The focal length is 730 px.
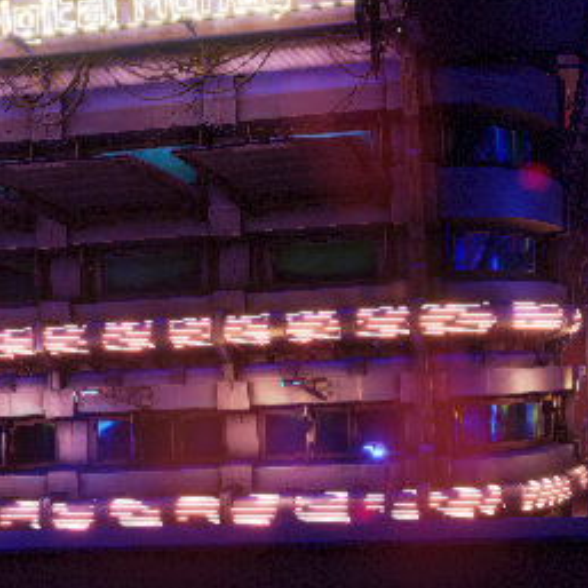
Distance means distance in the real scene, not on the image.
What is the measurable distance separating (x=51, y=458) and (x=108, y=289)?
17.0ft

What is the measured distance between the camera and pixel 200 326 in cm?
1992

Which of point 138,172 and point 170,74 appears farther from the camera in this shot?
point 170,74

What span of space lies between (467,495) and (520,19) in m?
11.4

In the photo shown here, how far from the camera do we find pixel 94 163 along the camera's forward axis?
57.5ft

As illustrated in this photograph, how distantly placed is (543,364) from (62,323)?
13389 millimetres

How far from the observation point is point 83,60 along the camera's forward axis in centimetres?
2186

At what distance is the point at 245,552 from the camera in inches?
73.2

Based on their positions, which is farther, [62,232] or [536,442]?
[62,232]

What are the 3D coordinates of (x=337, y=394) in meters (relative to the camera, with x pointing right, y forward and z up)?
(1.27, 19.48, -2.74)

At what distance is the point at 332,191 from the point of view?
1956 cm

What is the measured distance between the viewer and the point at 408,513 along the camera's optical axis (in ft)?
58.3

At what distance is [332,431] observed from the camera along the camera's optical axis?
20.1 m

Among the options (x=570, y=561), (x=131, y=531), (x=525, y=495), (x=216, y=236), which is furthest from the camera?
(x=216, y=236)

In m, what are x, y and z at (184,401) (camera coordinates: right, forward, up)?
(-2.81, 20.77, -3.04)

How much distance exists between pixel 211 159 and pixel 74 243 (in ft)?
22.0

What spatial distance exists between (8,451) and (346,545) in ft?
75.9

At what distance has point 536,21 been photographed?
55.2 feet

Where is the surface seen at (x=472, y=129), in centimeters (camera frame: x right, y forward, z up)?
(501, 2007, 446)

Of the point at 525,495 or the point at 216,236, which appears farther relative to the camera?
the point at 216,236

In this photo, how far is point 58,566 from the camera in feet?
6.59

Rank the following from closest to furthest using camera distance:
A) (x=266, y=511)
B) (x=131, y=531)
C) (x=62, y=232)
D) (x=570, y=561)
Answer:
(x=570, y=561)
(x=131, y=531)
(x=266, y=511)
(x=62, y=232)

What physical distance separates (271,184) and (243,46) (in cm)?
415
